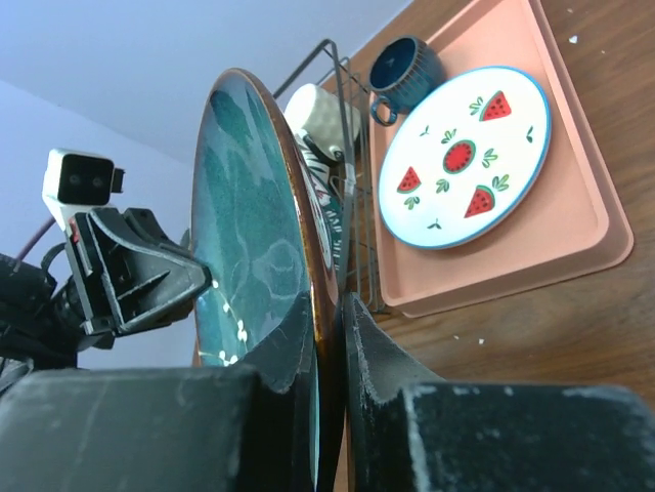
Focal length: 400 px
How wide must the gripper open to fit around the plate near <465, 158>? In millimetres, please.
My estimate is 201 mm.
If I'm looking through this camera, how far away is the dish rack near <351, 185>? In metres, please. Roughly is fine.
Its depth is about 0.44 m.
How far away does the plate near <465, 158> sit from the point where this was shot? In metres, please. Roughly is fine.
0.42 m from the camera.
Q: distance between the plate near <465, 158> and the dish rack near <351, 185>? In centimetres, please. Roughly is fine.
Just about 12 cm.
